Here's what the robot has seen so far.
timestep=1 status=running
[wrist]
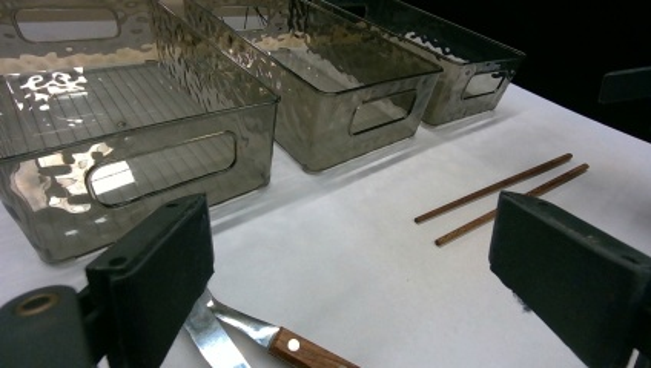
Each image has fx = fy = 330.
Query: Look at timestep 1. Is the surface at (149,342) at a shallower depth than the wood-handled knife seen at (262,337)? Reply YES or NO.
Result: YES
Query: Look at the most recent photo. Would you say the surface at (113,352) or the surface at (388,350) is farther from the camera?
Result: surface at (388,350)
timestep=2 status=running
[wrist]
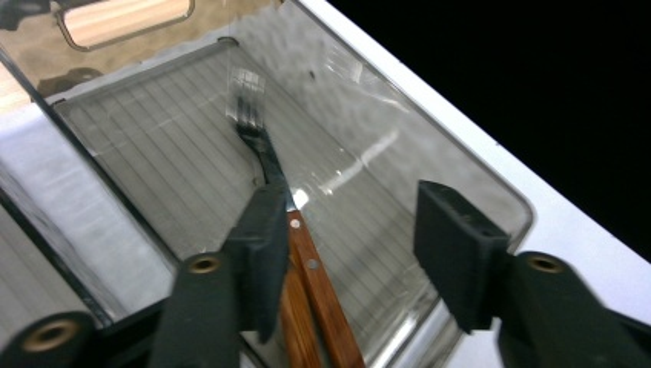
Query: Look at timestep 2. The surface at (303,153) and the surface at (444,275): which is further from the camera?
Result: surface at (303,153)
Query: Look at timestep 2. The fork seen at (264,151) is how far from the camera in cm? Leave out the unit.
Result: 23.6
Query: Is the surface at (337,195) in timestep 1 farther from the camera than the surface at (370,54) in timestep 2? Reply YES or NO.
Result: NO
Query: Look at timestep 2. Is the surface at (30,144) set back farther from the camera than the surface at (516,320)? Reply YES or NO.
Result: YES
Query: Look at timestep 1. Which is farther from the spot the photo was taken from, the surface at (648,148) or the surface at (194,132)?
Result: surface at (648,148)
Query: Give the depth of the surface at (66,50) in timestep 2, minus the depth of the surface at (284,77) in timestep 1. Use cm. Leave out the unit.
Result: -5.8
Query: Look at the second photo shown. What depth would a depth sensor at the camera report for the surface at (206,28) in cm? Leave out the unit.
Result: 26.5
